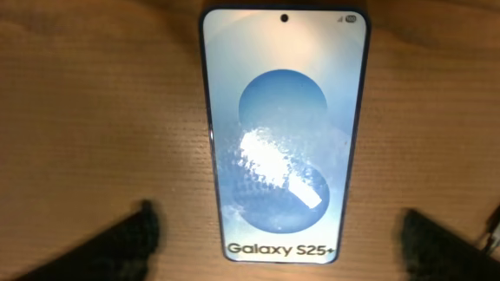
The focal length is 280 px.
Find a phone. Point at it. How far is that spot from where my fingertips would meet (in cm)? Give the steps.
Where the fingertips would meet: pixel (276, 224), depth ≈ 9.5 cm
Phone: pixel (284, 52), depth ≈ 13.0 cm
Forward = object depth - fingertip depth = 13.0 - 9.5 = 3.5 cm
Right of the fingertips ≈ 0.3 cm
Down from the fingertips ≈ -6.7 cm
Straight-line distance = √(forward² + right² + down²) = √(3.5² + 0.3² + (-6.7)²) = 7.6 cm
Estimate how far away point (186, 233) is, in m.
0.184
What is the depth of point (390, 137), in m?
0.155
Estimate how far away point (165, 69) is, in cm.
13.8
